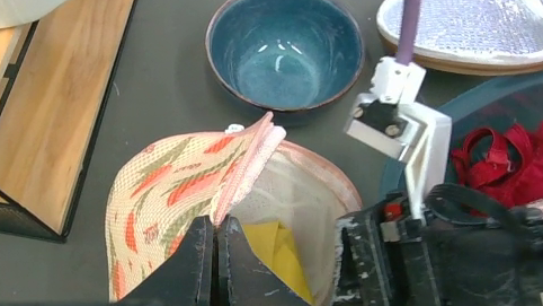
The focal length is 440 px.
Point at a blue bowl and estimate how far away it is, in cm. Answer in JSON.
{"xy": [284, 46], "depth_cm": 44.9}
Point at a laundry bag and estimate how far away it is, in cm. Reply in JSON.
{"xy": [247, 173], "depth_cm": 14.9}
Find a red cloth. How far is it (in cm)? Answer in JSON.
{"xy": [519, 182], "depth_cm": 37.0}
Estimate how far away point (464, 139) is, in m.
0.385
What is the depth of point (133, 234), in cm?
17.1
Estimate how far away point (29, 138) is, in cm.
41.1
